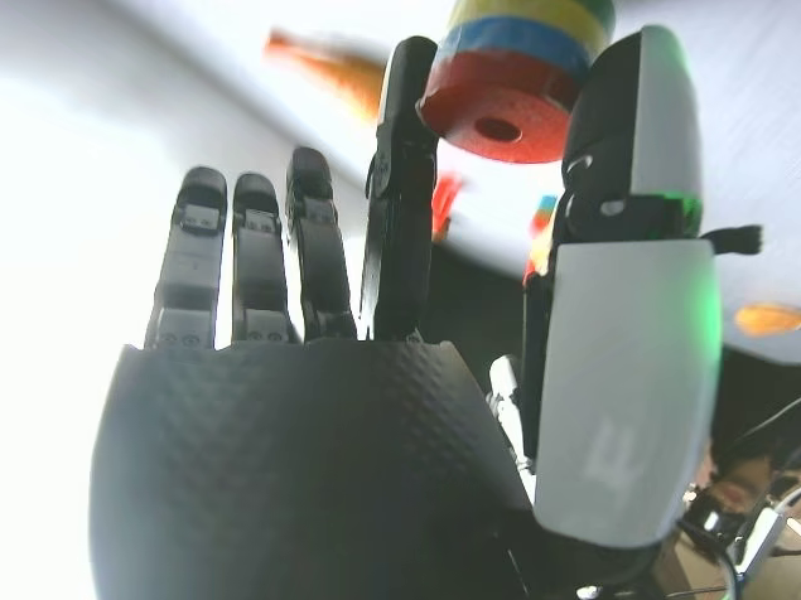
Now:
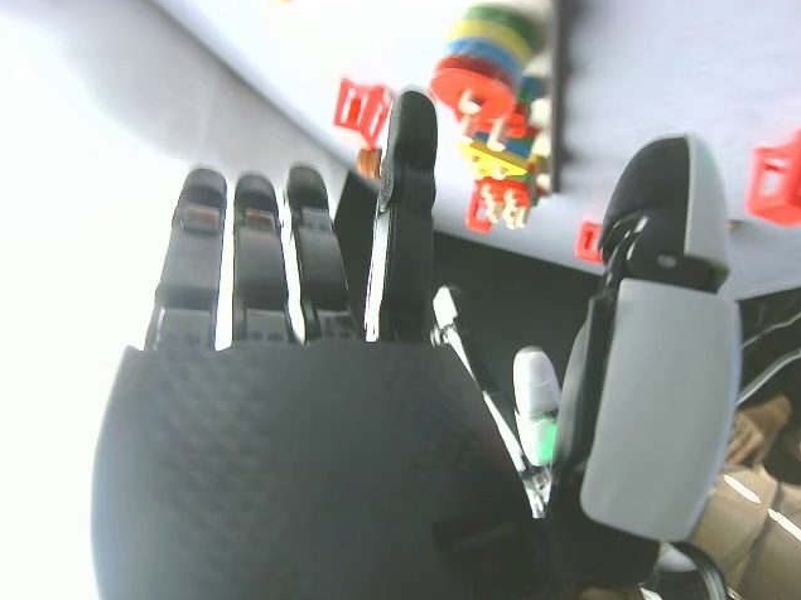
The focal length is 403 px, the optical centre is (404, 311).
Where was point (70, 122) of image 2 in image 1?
[147, 201]
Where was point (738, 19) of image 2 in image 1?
out of view
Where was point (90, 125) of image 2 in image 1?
[164, 201]
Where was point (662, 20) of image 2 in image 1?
[754, 172]
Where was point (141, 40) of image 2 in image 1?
[214, 121]
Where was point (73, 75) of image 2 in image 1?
[152, 158]
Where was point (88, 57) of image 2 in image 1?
[166, 141]
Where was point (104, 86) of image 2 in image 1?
[178, 165]
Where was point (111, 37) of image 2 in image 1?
[187, 121]
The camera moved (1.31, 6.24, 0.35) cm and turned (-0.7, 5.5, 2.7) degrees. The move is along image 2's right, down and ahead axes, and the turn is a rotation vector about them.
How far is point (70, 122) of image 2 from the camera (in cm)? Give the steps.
In image 1: (147, 201)
Lens distortion: too large to triangulate
Estimated depth ~ 29.4 cm
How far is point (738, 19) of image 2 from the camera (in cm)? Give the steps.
In image 1: out of view, so can't triangulate
Estimated depth ~ 15.5 cm
